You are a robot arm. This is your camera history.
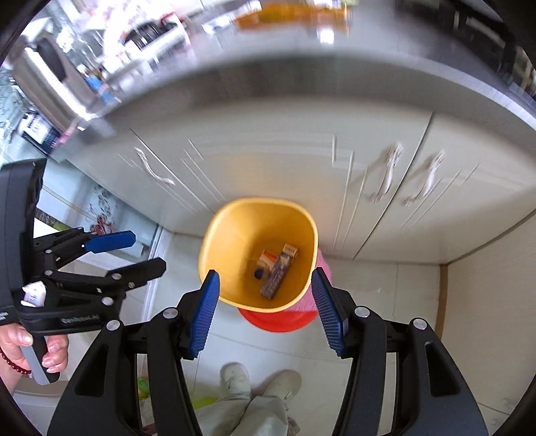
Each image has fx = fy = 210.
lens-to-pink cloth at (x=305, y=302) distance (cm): 51.3
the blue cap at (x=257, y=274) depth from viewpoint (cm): 56.4
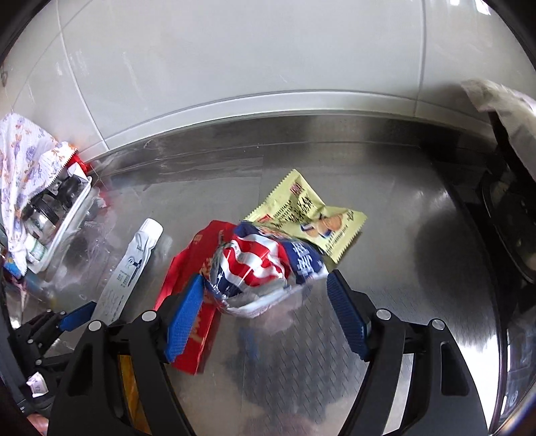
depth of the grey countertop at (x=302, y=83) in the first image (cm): 15.2
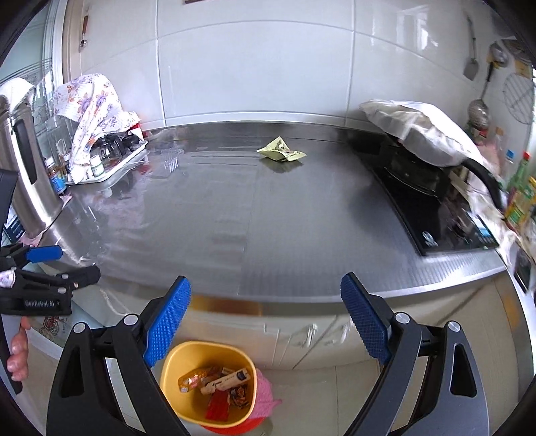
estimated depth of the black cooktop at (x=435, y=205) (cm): 35.0
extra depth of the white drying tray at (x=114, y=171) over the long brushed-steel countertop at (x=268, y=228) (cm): 14.8
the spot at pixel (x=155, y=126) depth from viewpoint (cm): 58.7
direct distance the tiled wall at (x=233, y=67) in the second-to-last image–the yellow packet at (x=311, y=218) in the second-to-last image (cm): 22.9
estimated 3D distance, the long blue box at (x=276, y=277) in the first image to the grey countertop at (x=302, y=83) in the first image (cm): 48.4
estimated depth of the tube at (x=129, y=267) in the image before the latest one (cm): 18.3
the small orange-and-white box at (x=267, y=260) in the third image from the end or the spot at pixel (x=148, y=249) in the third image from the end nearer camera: small orange-and-white box at (x=267, y=260) in the third image from the end
